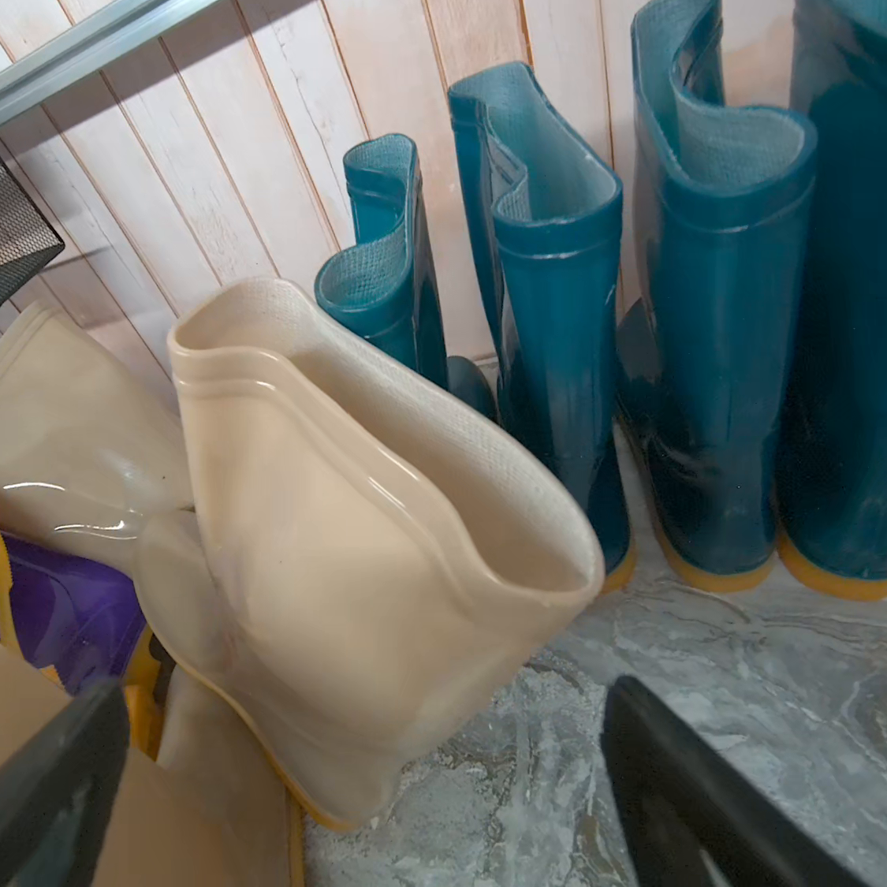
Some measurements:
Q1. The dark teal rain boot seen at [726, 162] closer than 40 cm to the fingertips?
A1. yes

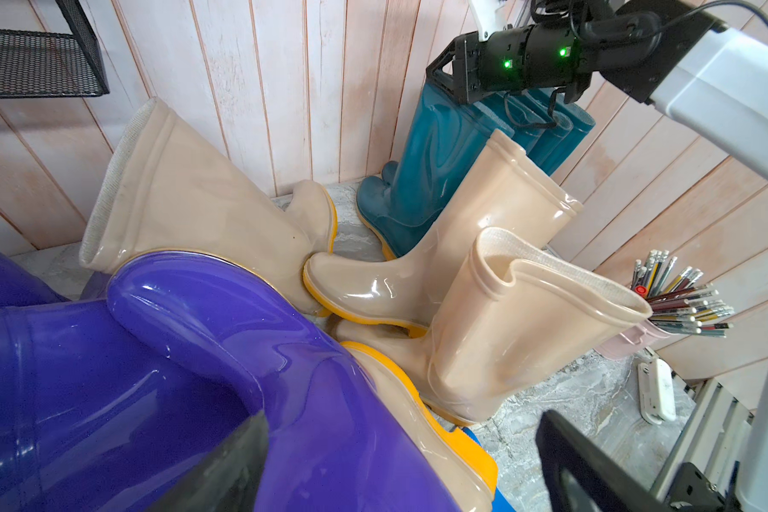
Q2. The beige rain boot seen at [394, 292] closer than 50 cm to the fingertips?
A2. yes

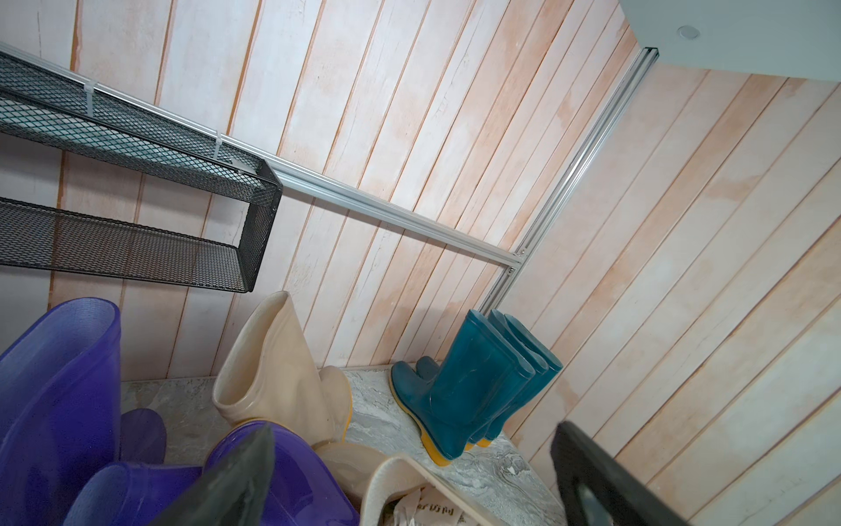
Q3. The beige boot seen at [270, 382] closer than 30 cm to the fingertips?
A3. yes

